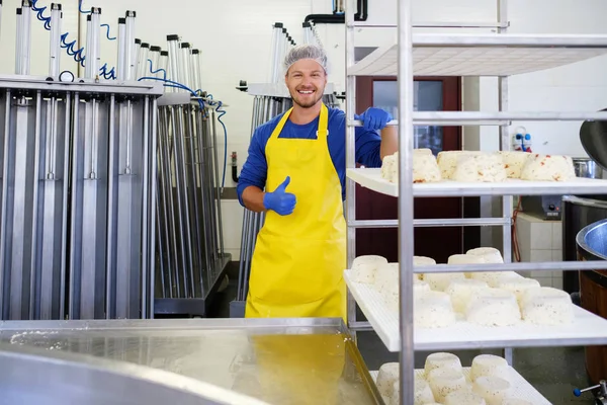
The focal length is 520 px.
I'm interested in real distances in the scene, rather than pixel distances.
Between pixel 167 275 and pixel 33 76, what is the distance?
1668 millimetres

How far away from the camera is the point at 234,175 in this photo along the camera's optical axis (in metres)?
4.68

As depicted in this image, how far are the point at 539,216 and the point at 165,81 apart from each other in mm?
2973

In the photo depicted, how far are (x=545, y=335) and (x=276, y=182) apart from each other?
4.62 feet

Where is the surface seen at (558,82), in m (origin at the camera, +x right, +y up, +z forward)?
(2.17, 1.02, 4.46)

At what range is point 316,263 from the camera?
205 cm

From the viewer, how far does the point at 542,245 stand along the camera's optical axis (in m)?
3.91

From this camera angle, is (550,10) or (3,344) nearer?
(3,344)

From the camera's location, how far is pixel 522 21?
452 cm

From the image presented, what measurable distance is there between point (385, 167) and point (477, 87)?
12.0 ft

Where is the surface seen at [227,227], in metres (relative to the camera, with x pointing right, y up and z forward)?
(-0.70, -0.23, 4.79)

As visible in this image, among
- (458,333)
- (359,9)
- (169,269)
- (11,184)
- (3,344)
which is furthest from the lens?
(359,9)

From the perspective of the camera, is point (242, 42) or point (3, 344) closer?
point (3, 344)

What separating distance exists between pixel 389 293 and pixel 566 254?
293 cm

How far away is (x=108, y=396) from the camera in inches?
42.8

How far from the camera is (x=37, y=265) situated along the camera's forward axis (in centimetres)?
245

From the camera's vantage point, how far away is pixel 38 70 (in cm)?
466

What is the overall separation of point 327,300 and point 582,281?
1477 mm

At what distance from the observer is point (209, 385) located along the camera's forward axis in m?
1.03

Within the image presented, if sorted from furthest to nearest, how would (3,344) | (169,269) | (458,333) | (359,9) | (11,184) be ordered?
(359,9)
(169,269)
(11,184)
(3,344)
(458,333)

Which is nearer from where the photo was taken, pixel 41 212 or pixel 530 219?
pixel 41 212

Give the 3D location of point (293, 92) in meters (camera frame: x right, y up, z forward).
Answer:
(-0.04, 0.44, 2.10)

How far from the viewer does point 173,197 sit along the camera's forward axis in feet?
12.4
